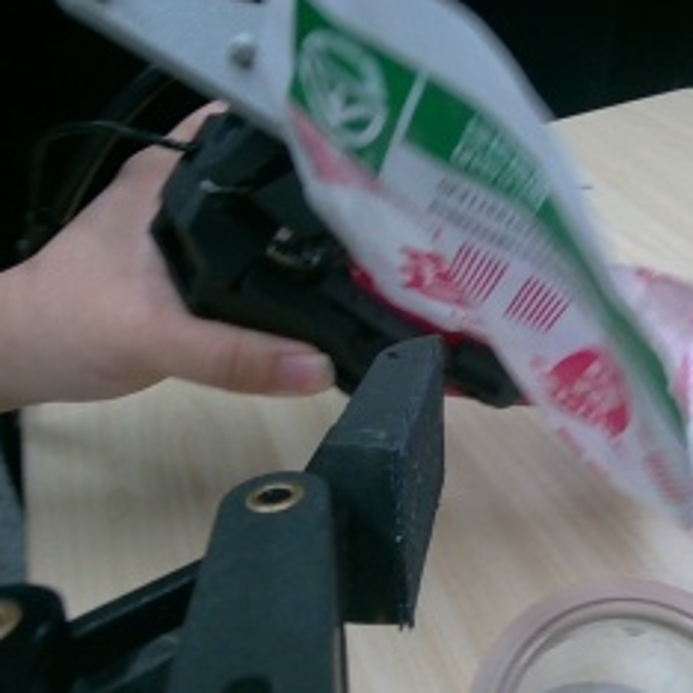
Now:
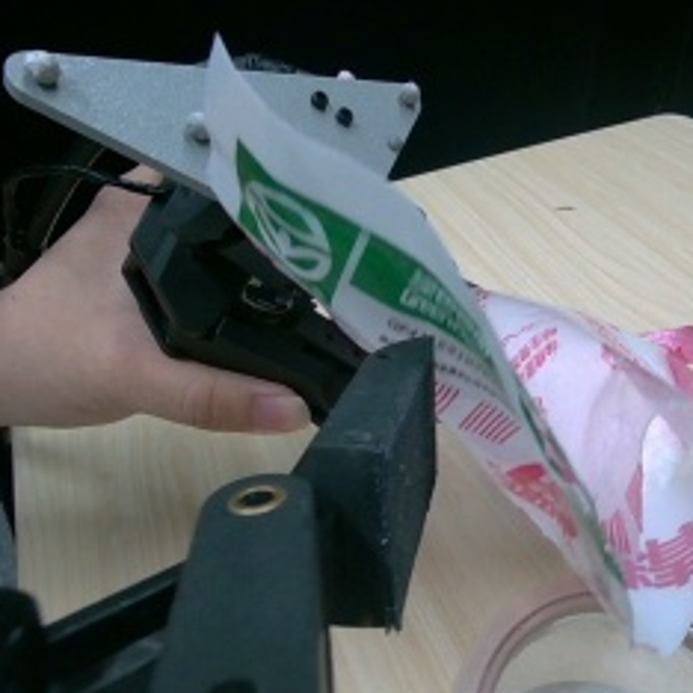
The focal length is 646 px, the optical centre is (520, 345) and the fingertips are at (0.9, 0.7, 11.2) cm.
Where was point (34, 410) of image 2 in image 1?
[54, 376]
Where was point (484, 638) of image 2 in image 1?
[501, 646]
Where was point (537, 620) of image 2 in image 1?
[559, 626]
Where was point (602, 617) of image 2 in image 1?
[625, 622]
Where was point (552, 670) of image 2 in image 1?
[572, 672]
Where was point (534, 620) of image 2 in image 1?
[555, 627]
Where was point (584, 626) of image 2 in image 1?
[607, 630]
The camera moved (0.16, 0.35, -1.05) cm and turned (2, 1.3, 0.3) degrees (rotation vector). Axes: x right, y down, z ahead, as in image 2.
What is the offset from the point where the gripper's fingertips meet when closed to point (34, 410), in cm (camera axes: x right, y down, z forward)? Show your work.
In image 1: (54, 376)
Lens distortion: small
With the camera's turn undone = (54, 376) rotated by (-2, -1.3, -0.3) degrees = (30, 402)
Parallax in y = 402 - 410 = -8 px, too small to triangulate
Depth ≈ 21.5 cm
Right of the camera ≈ -16.4 cm
Down from the camera ≈ 2.2 cm
Offset = (right, down, depth) - fingertips = (-16.4, 2.2, 21.5) - (0.9, 0.7, 11.2) = (-17.3, 1.5, 10.3) cm
Between the fingers? no
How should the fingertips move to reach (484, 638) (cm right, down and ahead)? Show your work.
In image 1: (501, 646)
Lens distortion: small
With the camera's turn undone = (501, 646) rotated by (-2, -1.3, -0.3) degrees = (488, 674)
Parallax in y = 674 - 638 = 36 px
Pixels from centre = 674 - 345 = 329 px
Depth = (focal length * move down - pixels from centre * move ahead) / parallax = (646 * 0.35 - 329 * (-1.05)) / 36 = (226.1 - (-345.45)) / 36 = 571.55 / 36 = 15.9 cm
Right of the camera = (x - centre x) * depth / focal length = (484 - 520) * 15.9 / 646 = -0.9 cm
Down from the camera = (y - centre y) * depth / focal length = (638 - 345) * 15.9 / 646 = 7.2 cm
Offset = (right, down, depth) - fingertips = (-0.9, 7.2, 15.9) - (0.9, 0.7, 11.2) = (-1.8, 6.5, 4.7) cm
Between the fingers? no
